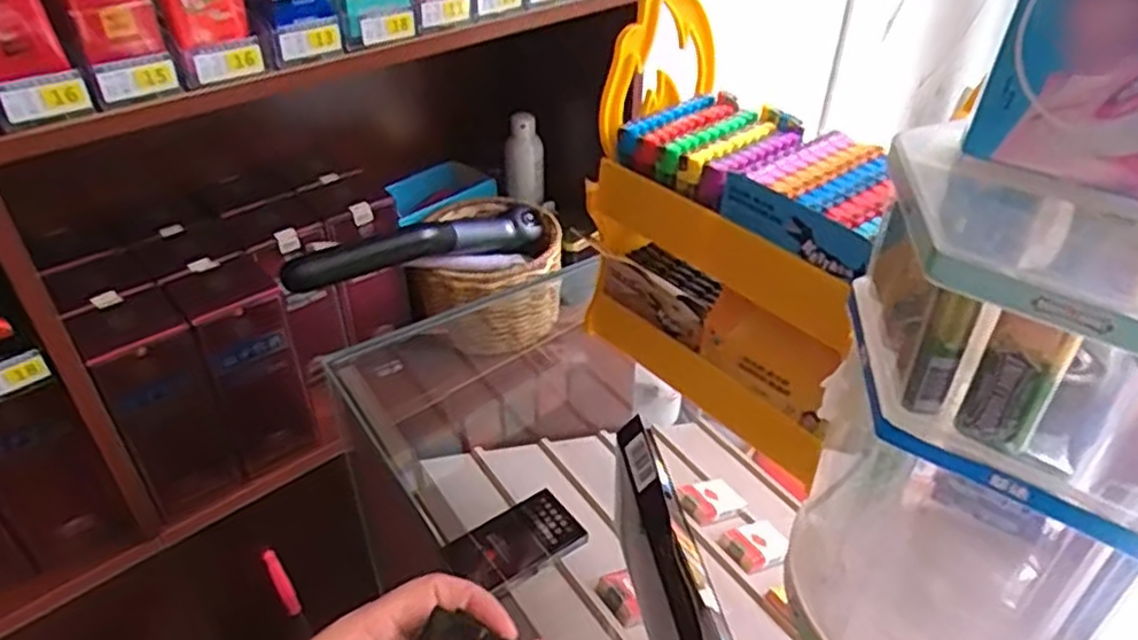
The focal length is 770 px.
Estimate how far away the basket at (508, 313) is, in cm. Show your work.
Endpoints: (486, 198), (486, 356)
Actual size ≈ 21.9 cm
Size in the image = 356 - 198 = 158 px
Distance from the camera = focal length * actual size / size in the image = 770 * 21.9 / 158 = 106.7 cm
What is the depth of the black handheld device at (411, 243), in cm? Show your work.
Endpoints: (278, 273), (543, 225)
Actual size ≈ 33.0 cm
Size in the image = sqrt((543 - 278)^2 + (273 - 225)^2) = 269 px
Distance from the camera = focal length * actual size / size in the image = 770 * 33.0 / 269 = 94.5 cm
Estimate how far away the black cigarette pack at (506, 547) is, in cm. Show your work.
Endpoints: (454, 574), (567, 509)
Actual size ≈ 9.8 cm
Size in the image = sqrt((567 - 454)^2 + (574 - 509)^2) = 130 px
Distance from the camera = focal length * actual size / size in the image = 770 * 9.8 / 130 = 58.0 cm
